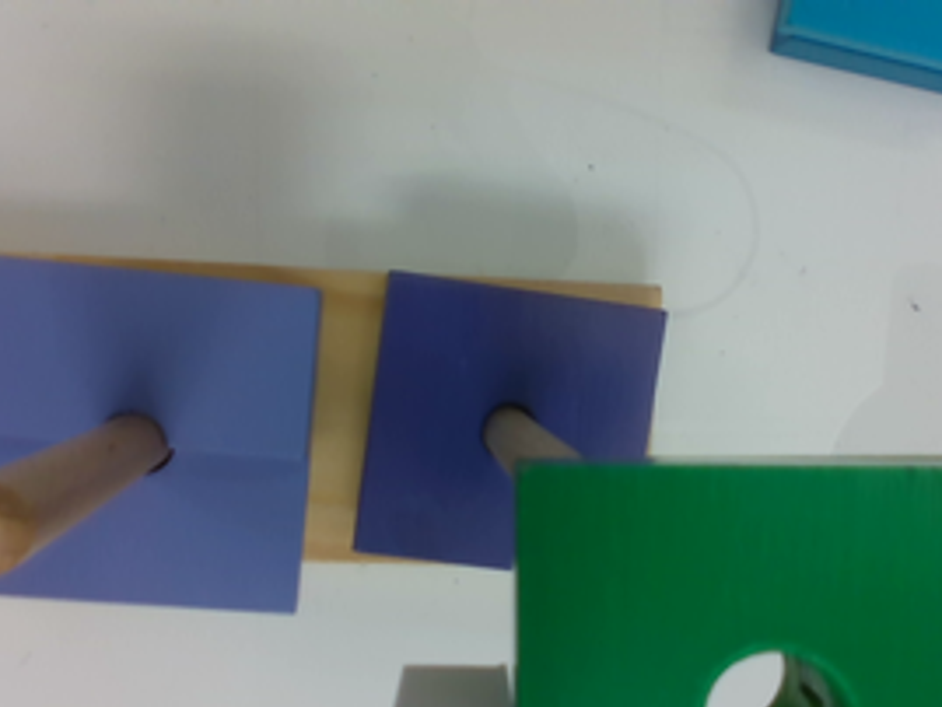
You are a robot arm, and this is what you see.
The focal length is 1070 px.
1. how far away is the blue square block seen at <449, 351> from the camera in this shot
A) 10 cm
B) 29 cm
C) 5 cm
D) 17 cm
B
